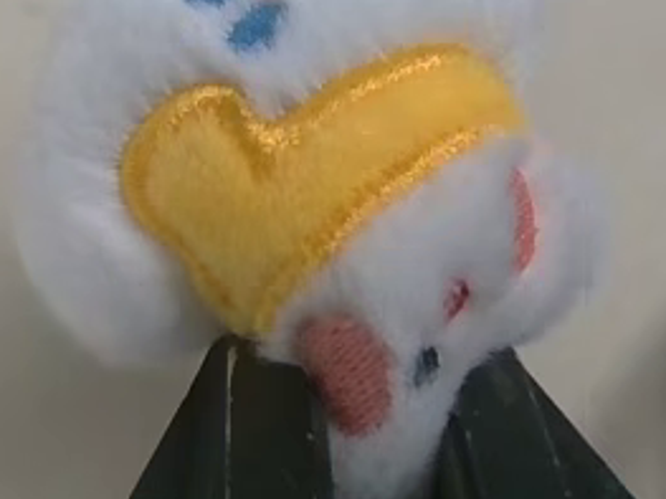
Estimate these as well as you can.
From where the picture was taken, the white plush charm at (300,158) is about 0.076 metres away.
The camera's distance to pixel (462,257) comes out to 0.075 metres.
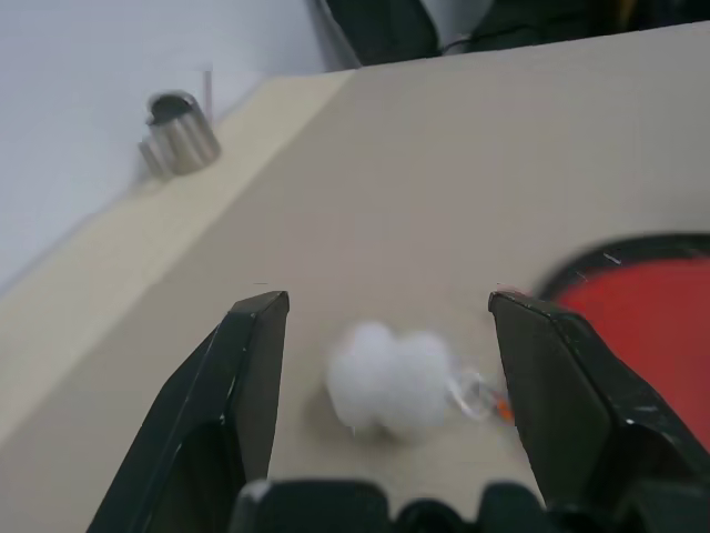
From where the picture was taken, pixel (347,352) is about 0.241 metres away.
The camera's distance to the charm at (394,378) comes out to 0.226 metres.
